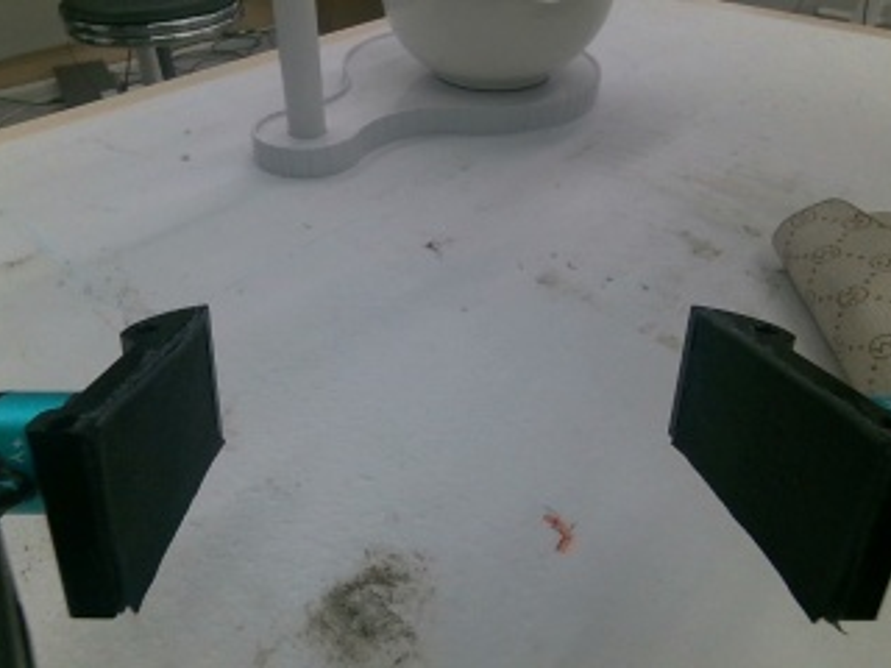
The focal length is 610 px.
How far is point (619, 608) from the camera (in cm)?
14.6
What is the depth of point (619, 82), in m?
0.413
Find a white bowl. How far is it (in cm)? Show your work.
Pixel: (494, 45)
Endpoints: (405, 44), (586, 44)
Size in pixels = 586 - 405 = 181 px
Physical size ~ 10.3 cm
Depth = focal length * physical size / size in pixels = 610 * 10.3 / 181 = 34.7 cm
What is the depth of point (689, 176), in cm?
31.0
